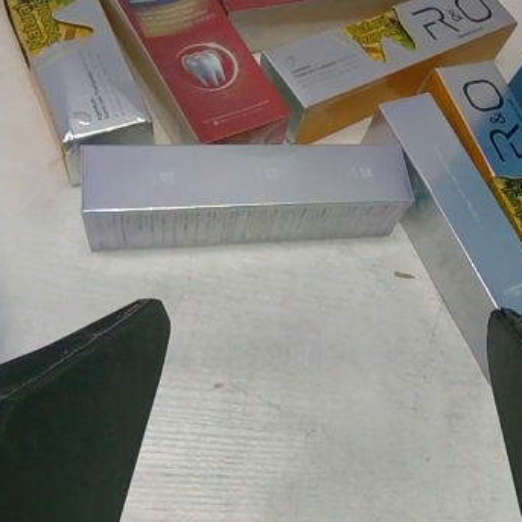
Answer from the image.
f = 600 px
If the gripper were moved 11 inches forward, would its fingertips pass beyond the long silver cardboard toothpaste box at (157, 197)? -> yes
Hey, can you tell me whether the gripper is to the left of the paler grey box at (85, 87)? -> no
can you tell me if the long silver cardboard toothpaste box at (157, 197) is down or up from the paler grey box at (85, 87) in the picture? -> down
Should the gripper move to the right or to the left in order to pull away from the long silver cardboard toothpaste box at (157, 197)? -> right
If the gripper moves 3 inches forward, will its fingertips overshoot the paler grey box at (85, 87)? -> no
